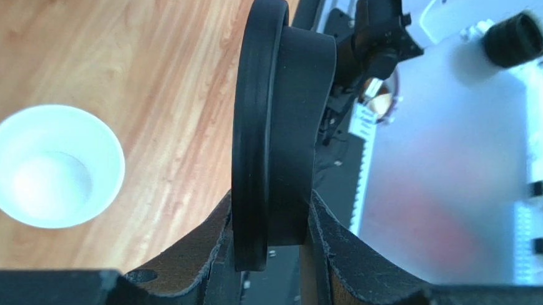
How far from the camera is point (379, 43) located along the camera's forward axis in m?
0.44

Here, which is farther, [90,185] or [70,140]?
[90,185]

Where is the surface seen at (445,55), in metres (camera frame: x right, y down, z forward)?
(0.308, -0.172, 0.710)

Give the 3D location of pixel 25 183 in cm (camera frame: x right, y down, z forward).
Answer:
(-21.0, 2.7, 34.6)

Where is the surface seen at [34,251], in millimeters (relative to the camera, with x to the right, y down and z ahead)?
(-199, 83, 340)

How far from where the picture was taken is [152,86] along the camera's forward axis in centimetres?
42.9

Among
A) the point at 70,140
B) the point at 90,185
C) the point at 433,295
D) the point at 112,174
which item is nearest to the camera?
the point at 433,295

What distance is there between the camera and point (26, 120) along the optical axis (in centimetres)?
28.6

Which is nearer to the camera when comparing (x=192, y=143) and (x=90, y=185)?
(x=90, y=185)

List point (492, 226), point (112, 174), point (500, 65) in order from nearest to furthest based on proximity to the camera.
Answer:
point (112, 174) < point (492, 226) < point (500, 65)

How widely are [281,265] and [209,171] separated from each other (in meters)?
0.13

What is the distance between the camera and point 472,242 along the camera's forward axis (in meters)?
0.62

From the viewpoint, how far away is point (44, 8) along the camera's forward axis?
392 mm

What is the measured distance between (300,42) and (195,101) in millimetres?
348

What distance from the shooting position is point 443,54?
70.7 centimetres

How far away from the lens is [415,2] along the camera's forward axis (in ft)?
1.34

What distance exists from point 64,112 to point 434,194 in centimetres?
50.9

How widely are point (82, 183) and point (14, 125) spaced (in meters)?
0.10

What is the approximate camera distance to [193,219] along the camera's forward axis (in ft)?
1.36

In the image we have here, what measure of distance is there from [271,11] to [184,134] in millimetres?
338

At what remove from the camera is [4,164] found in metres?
0.29

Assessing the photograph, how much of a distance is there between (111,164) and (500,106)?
0.72m

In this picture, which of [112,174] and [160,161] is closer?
[112,174]
